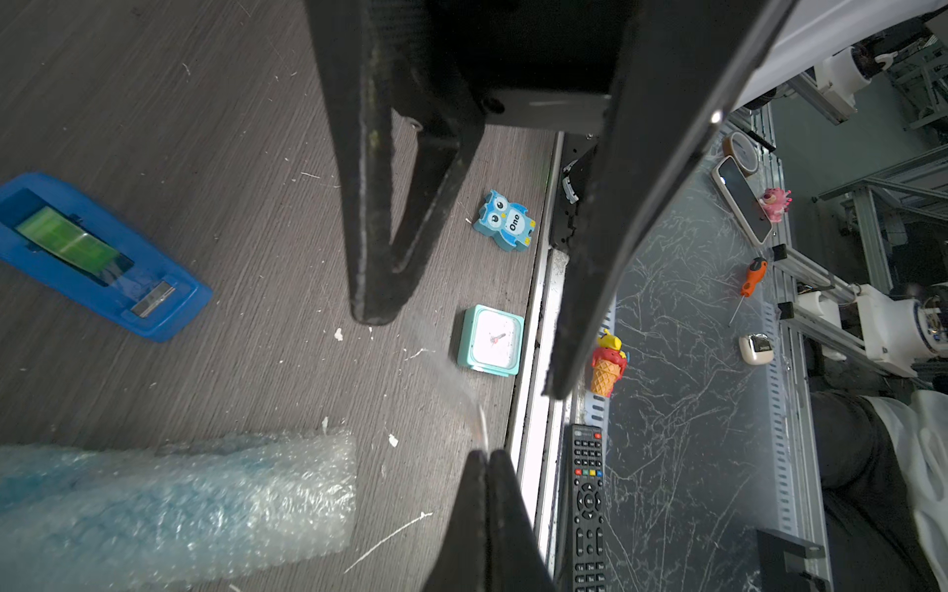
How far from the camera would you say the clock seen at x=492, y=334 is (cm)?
It's 34.8cm away.
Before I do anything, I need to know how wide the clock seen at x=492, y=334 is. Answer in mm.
The clock seen at x=492, y=334: about 67mm.
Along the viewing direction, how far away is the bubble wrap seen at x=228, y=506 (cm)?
20.2cm.
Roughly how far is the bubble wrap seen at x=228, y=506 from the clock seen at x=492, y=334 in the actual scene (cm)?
I'd say 23.4cm.
